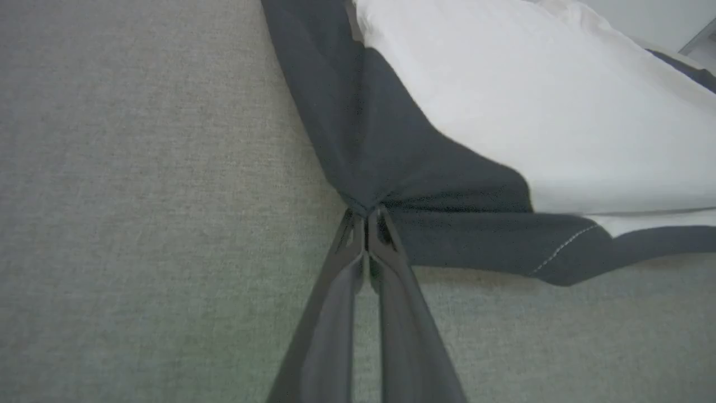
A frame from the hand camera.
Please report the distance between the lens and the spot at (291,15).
about 180 mm
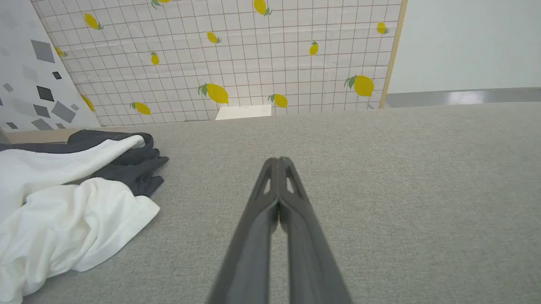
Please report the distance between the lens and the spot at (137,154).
about 306 mm
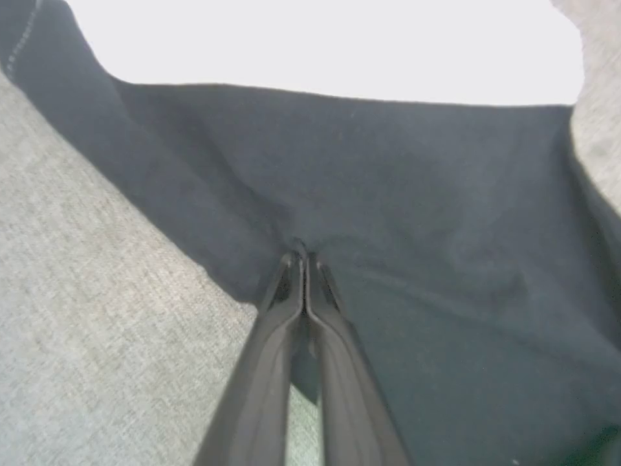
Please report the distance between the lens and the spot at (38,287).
about 107 mm
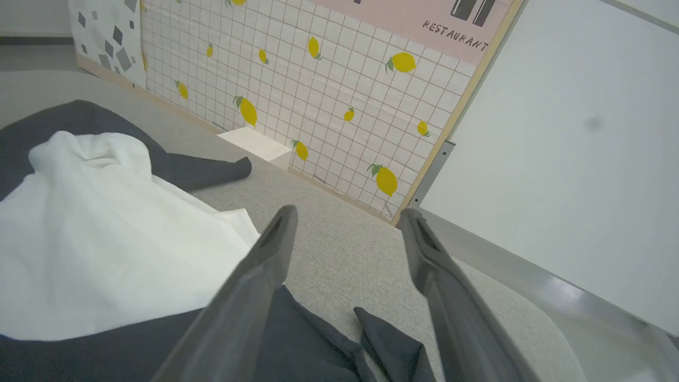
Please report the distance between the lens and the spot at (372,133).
about 881 mm
